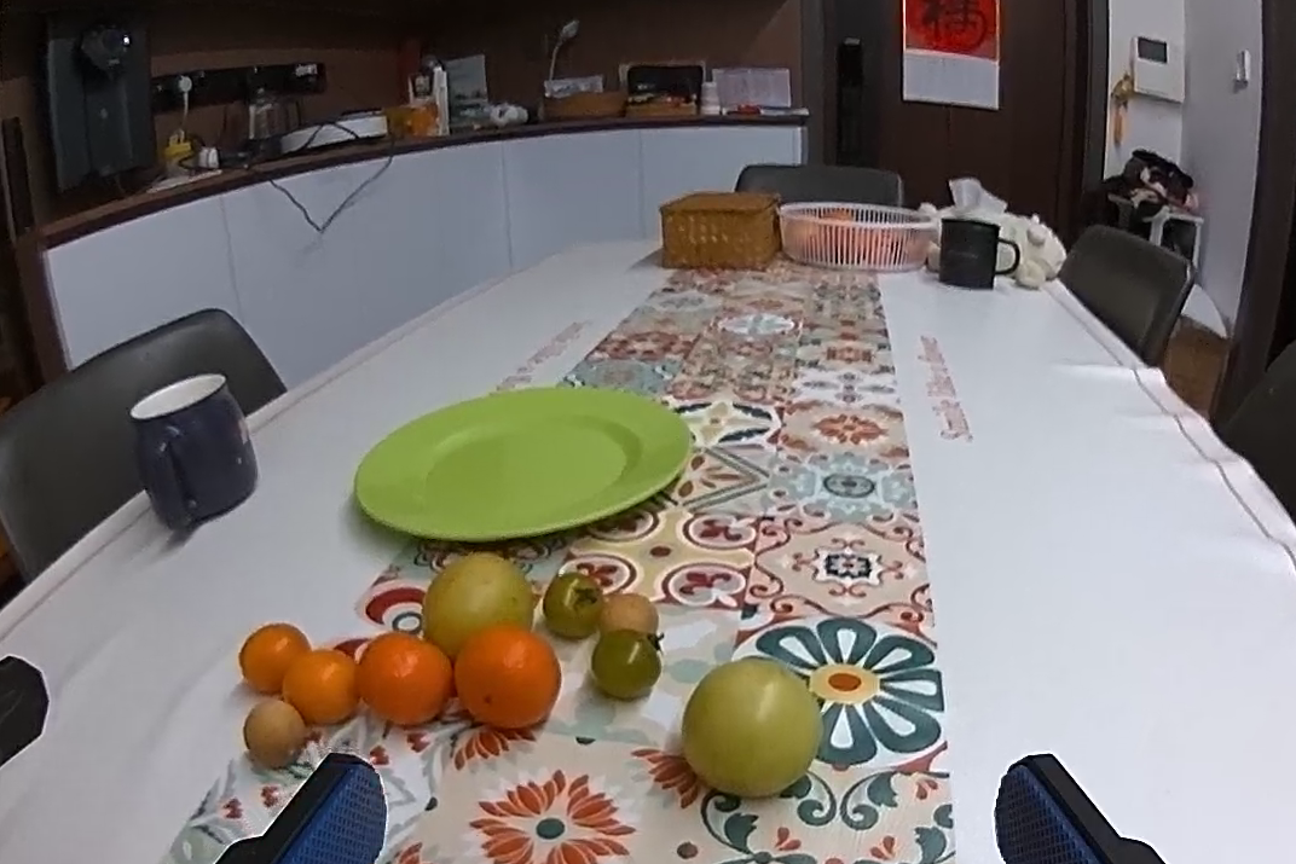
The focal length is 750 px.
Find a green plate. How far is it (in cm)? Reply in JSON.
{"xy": [542, 461], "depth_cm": 49.1}
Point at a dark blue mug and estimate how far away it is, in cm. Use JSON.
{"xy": [192, 433], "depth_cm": 41.8}
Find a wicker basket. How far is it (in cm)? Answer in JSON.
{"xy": [710, 226], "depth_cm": 102.1}
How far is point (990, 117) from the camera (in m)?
2.078
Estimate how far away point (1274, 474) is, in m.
0.467
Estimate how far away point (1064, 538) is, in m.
0.401
